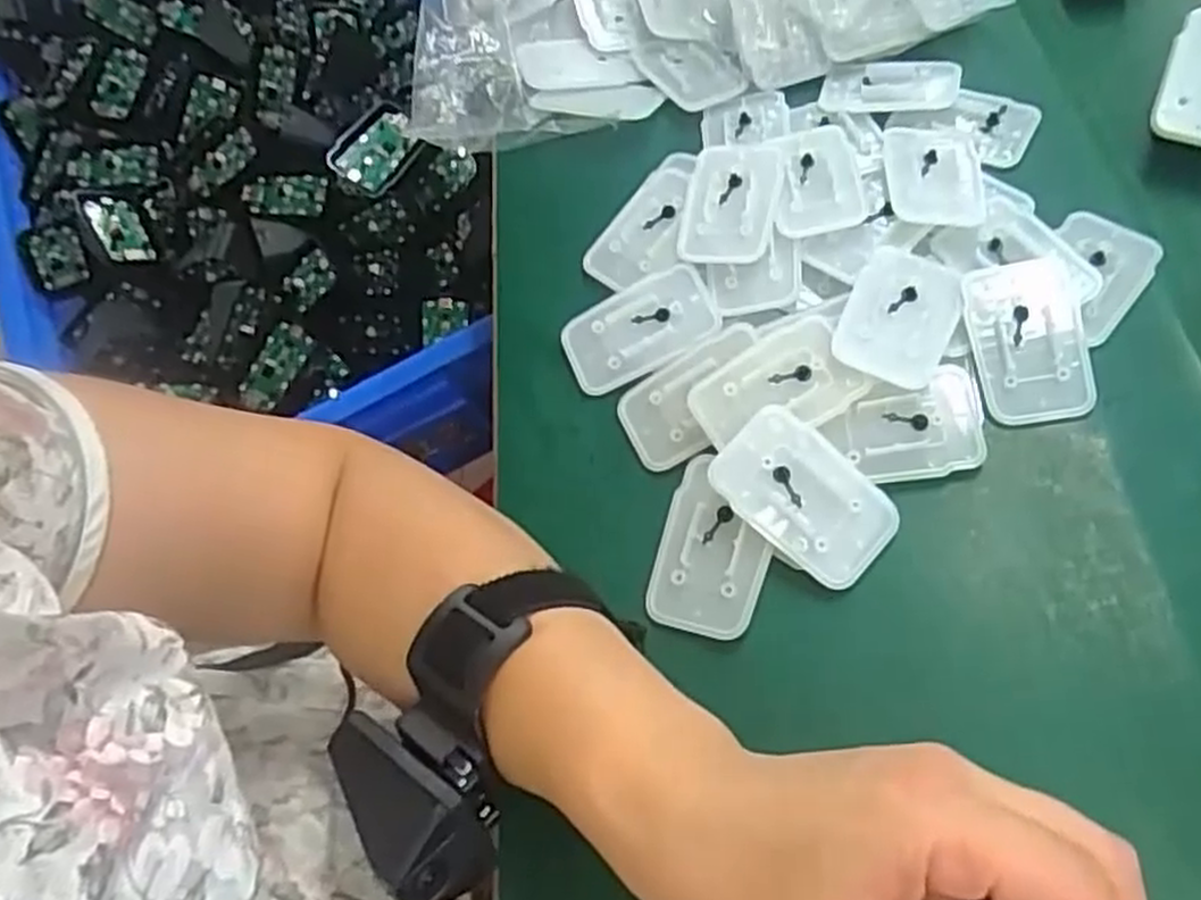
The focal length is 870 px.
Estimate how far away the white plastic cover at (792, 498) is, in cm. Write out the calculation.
Endpoints: (735, 434), (873, 562)
Real span ~ 7.3 cm
Span in the image = sqrt((873 - 735)**2 + (562 - 434)**2) = 188 px
Distance = focal length * real span / span in the image = 870 * 7.3 / 188 = 33.8 cm
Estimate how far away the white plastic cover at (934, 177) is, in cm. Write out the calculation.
Endpoints: (884, 176), (983, 176)
Real span ~ 4.7 cm
Span in the image = 983 - 884 = 99 px
Distance = focal length * real span / span in the image = 870 * 4.7 / 99 = 41.3 cm
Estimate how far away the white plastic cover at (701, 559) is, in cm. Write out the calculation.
Endpoints: (708, 454), (660, 625)
Real span ~ 6.8 cm
Span in the image = sqrt((708 - 660)**2 + (625 - 454)**2) = 178 px
Distance = focal length * real span / span in the image = 870 * 6.8 / 178 = 33.2 cm
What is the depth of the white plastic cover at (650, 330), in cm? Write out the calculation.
Endpoints: (569, 366), (711, 295)
Real span ~ 7.1 cm
Span in the image = sqrt((711 - 569)**2 + (366 - 295)**2) = 159 px
Distance = focal length * real span / span in the image = 870 * 7.1 / 159 = 38.8 cm
